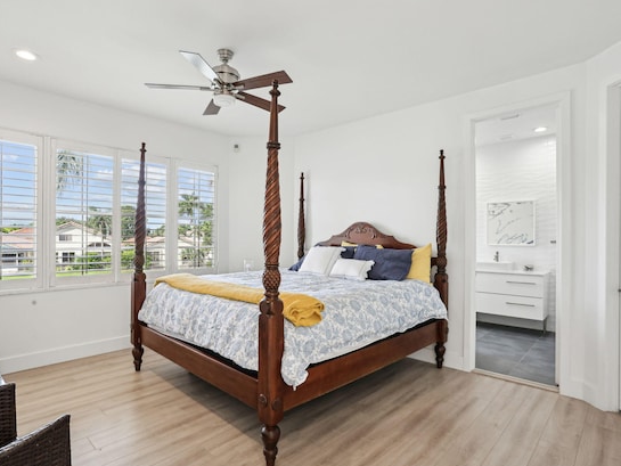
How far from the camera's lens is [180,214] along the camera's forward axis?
15.8ft

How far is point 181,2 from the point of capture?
225cm

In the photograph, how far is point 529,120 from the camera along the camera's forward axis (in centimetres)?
450

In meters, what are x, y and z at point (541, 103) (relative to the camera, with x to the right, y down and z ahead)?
(2.08, -1.17, 3.36)

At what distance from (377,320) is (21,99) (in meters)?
4.01

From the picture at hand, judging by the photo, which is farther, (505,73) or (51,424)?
(505,73)

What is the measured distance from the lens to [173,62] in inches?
119

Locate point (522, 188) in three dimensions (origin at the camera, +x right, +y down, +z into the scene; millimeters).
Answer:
(3103, -650, 5465)

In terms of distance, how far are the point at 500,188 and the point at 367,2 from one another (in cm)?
431

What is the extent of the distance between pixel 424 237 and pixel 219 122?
292 cm

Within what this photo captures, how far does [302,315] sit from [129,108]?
134 inches

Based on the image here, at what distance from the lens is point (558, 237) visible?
3.25 meters

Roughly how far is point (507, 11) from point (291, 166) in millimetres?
3494

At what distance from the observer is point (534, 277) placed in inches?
193

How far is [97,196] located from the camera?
4.10 meters

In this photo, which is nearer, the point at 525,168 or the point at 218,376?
the point at 218,376

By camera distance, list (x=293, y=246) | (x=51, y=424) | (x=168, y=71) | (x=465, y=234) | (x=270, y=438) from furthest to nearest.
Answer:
(x=293, y=246) > (x=465, y=234) > (x=168, y=71) > (x=270, y=438) > (x=51, y=424)

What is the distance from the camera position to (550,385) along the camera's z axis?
11.0 feet

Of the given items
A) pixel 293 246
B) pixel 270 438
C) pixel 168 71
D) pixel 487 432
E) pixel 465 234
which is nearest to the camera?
pixel 270 438

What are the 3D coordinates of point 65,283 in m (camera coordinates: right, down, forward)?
(-2.62, 0.54, 3.86)

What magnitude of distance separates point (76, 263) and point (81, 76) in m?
1.92

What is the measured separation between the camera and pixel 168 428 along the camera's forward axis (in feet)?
8.25
